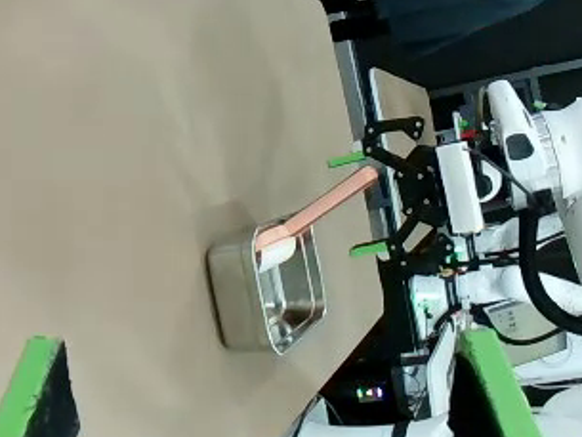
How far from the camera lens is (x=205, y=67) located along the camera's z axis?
0.726m

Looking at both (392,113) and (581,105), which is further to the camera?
(392,113)

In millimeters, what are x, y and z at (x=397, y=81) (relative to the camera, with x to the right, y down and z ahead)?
(386, -487, 2428)

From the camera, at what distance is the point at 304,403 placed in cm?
84.1

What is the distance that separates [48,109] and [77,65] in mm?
56

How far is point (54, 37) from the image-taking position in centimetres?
48.7

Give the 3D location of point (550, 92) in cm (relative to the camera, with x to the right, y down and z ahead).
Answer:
(156.6, -73.1, 392.3)

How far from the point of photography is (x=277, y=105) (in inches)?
36.27

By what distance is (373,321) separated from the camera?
118.3 cm

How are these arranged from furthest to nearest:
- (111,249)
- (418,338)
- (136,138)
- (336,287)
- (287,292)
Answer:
(418,338), (336,287), (287,292), (136,138), (111,249)

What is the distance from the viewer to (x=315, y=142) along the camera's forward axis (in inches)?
41.40

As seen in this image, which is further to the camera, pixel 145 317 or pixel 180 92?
pixel 180 92

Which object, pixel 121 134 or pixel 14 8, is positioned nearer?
pixel 14 8

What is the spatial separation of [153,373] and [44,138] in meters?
0.208

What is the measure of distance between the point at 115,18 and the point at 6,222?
0.784 feet

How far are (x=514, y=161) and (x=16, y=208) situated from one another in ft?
1.383

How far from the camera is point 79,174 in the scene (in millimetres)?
494

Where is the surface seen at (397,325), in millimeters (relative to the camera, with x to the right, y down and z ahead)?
(341, 343, 2181)

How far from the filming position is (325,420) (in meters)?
1.231

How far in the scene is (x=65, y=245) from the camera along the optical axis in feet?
1.536

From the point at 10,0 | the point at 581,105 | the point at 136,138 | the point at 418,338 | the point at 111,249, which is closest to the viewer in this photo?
the point at 10,0

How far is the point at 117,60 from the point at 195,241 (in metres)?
0.186

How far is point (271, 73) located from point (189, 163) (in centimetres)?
30.4
